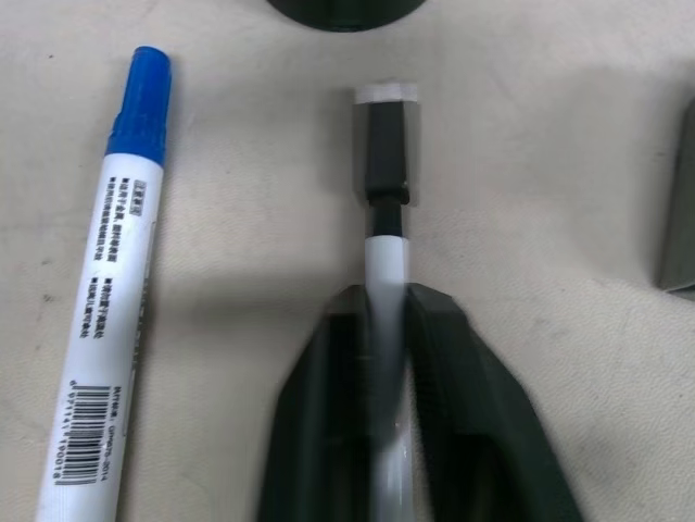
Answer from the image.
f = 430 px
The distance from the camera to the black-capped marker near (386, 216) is 10.0 centimetres.
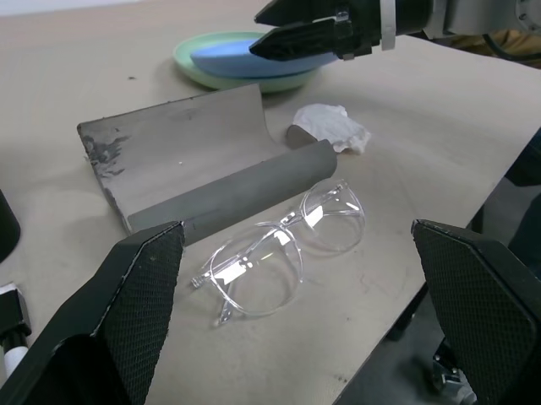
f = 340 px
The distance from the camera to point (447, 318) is 8.1 centimetres.
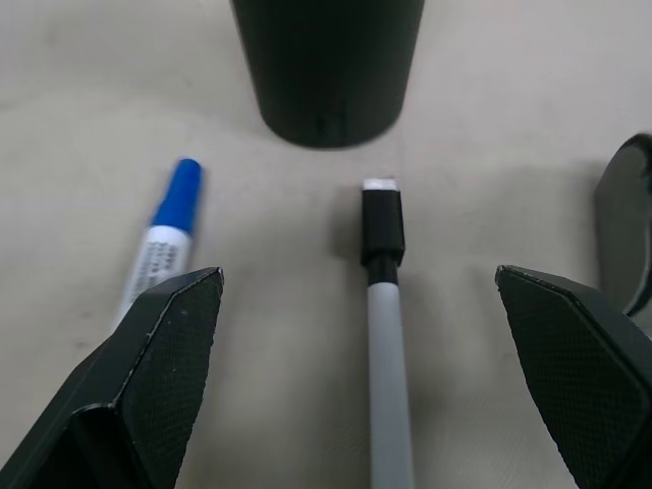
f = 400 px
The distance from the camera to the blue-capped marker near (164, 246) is 12.0 centimetres.
